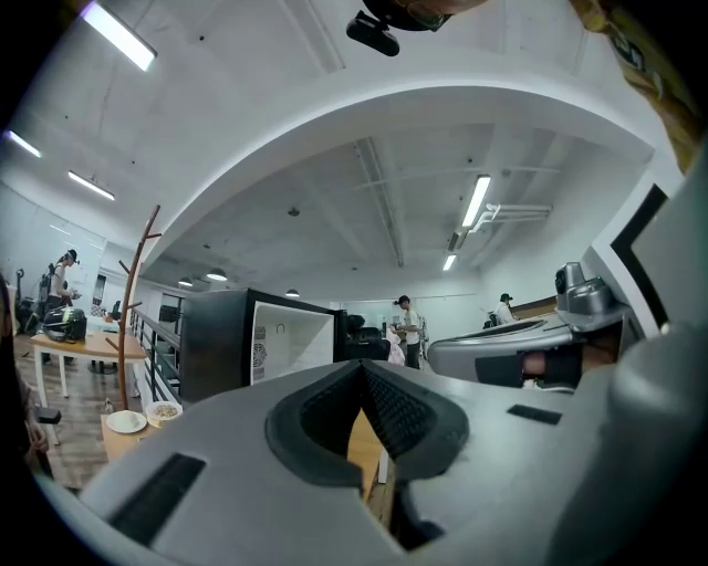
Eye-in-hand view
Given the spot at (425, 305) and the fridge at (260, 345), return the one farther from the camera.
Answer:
the spot at (425, 305)
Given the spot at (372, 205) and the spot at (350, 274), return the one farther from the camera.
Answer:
the spot at (350, 274)
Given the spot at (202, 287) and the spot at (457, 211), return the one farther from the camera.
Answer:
the spot at (202, 287)
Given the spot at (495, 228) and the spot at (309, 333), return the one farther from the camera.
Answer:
the spot at (495, 228)
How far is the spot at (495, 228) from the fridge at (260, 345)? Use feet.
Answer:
about 15.6 ft
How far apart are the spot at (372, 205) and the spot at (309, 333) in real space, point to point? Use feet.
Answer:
about 9.6 ft
